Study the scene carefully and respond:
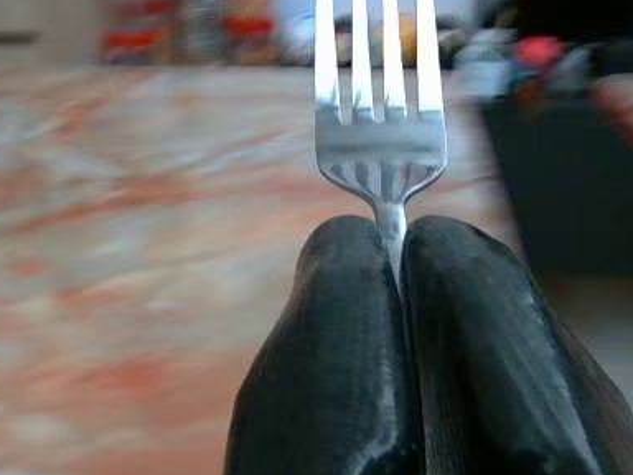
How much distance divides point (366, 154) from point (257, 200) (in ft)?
1.07

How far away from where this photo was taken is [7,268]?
14.32 inches

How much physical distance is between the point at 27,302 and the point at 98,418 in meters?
0.11

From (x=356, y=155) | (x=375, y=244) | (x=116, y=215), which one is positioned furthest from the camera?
(x=116, y=215)

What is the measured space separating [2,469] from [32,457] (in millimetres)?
10

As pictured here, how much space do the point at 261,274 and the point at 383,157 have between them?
238 mm

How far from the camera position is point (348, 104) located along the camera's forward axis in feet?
0.42

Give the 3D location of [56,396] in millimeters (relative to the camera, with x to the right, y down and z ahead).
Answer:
(-104, 64, 263)

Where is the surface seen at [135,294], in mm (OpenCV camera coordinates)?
(-91, 29, 334)

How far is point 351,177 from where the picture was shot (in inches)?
4.62

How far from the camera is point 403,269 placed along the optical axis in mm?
94

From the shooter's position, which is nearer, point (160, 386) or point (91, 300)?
point (160, 386)

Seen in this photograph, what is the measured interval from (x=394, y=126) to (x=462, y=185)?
0.34 metres

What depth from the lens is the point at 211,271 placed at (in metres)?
0.35

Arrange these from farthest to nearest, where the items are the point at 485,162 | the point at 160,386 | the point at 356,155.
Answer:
the point at 485,162 > the point at 160,386 > the point at 356,155

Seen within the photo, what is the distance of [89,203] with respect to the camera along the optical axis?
442 millimetres

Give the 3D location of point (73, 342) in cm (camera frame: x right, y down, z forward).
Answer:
(-11.0, 4.8, 29.8)

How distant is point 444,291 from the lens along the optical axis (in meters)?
0.07

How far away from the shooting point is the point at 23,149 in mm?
549

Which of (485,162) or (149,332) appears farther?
(485,162)

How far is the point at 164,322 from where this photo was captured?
310 mm

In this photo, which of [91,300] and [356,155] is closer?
[356,155]

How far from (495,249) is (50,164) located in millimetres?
491
